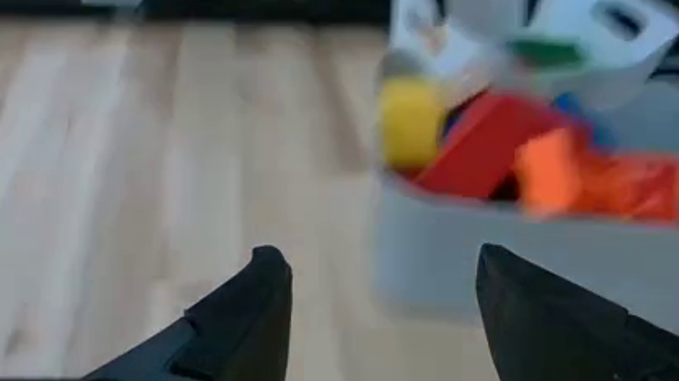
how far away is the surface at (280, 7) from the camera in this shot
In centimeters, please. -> 48.9
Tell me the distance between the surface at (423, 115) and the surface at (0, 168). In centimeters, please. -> 25.1
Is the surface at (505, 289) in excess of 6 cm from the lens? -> Yes.
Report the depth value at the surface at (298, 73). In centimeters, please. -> 43.8
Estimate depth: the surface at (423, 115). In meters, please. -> 0.282
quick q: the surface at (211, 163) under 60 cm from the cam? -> Yes.
